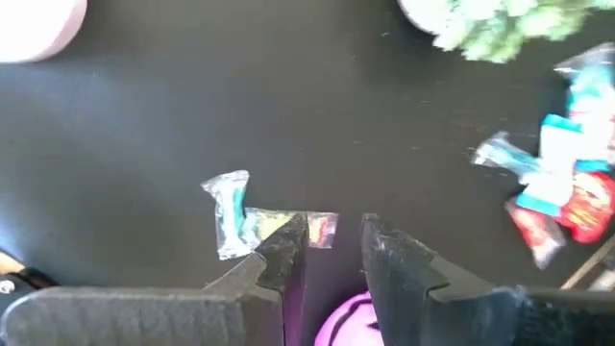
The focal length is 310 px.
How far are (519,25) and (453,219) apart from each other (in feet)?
0.58

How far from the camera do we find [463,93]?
281 mm

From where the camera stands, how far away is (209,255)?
275mm

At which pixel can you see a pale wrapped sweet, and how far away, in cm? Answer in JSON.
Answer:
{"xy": [230, 214], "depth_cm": 27.2}

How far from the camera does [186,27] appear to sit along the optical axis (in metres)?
0.24

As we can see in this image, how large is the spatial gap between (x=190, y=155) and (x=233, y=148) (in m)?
0.04

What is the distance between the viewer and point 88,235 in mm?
258

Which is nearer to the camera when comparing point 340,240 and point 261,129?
point 261,129

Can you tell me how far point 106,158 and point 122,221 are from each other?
0.05 metres

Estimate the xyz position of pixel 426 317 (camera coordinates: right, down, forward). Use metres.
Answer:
(0.023, 0.028, 0.061)

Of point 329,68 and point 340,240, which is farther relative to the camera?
point 340,240

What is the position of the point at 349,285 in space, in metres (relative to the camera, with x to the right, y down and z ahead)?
(0.038, 0.107, 0.300)

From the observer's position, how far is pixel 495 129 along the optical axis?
291 millimetres

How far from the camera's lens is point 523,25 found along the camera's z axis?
0.18m

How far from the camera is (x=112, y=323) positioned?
3.4 cm

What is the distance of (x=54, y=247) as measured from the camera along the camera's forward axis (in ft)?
0.84

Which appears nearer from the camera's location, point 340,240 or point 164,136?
point 164,136

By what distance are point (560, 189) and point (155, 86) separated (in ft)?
1.20
